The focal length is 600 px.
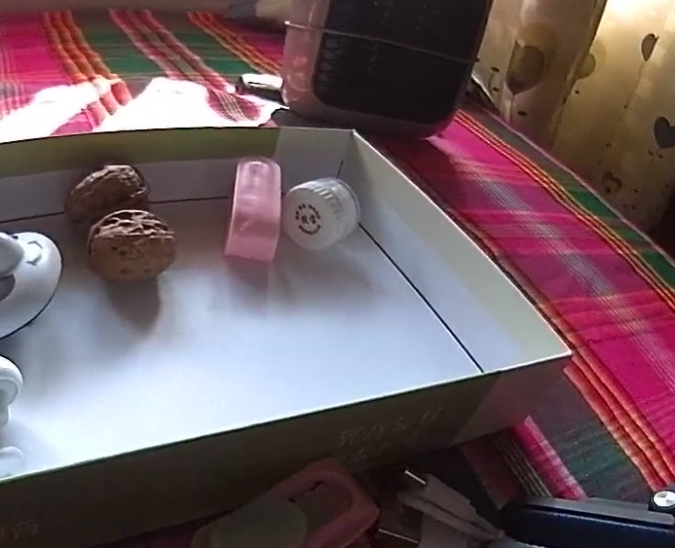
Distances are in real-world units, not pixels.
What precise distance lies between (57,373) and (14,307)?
0.02 m

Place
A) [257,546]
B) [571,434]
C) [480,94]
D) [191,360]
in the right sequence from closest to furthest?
[257,546] → [191,360] → [571,434] → [480,94]

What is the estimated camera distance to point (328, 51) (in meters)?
0.33

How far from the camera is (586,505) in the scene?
0.473ft

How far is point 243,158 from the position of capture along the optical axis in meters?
0.25

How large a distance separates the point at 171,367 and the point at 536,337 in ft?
0.38

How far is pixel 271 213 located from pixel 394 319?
0.06 m

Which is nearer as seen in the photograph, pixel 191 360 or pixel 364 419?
pixel 364 419

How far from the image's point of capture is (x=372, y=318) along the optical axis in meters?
0.22

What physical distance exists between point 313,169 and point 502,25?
14.74 inches

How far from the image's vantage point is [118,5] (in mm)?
522

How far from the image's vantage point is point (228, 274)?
8.50 inches

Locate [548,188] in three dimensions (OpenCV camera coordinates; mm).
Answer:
(150, -67, 411)

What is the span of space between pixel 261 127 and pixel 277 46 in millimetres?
299

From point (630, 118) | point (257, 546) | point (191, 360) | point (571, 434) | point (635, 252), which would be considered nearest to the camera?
point (257, 546)

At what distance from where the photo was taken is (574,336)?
0.855ft

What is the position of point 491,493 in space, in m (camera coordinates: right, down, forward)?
(0.049, 0.066, 0.172)

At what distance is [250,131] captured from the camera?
0.802 feet

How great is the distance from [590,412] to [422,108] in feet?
0.71

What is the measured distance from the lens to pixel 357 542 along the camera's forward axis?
0.14 meters

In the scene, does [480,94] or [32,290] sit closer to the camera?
[32,290]

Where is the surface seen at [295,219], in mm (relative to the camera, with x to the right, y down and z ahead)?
(-16, -22, 238)

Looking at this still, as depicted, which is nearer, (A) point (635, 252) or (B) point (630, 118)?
(A) point (635, 252)
